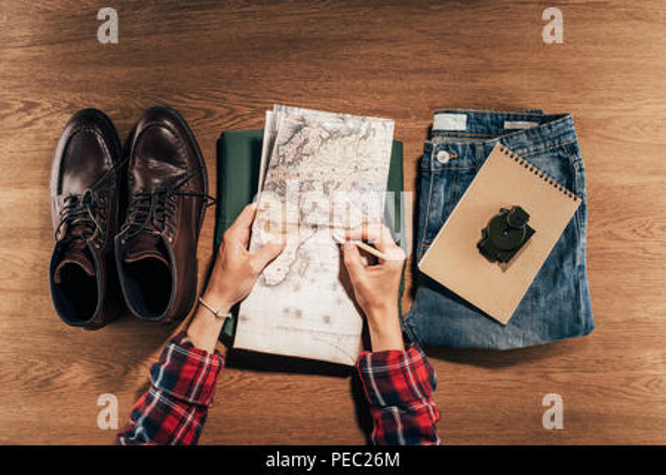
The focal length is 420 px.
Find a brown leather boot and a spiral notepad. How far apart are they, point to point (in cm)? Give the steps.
Brown leather boot: pixel (85, 220), depth ≈ 58.2 cm
Spiral notepad: pixel (476, 215), depth ≈ 56.7 cm
Offset in the image plane ≈ 53.7 cm
Depth offset = 58.2 - 56.7 = 1.5 cm
Distance = sqrt(offset in the image plane^2 + depth offset^2) = sqrt(53.7^2 + 1.5^2) = 53.7 cm
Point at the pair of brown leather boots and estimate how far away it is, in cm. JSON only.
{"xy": [126, 217], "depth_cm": 59.0}
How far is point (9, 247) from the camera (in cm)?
62.1
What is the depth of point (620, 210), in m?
0.610
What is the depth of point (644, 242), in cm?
60.9
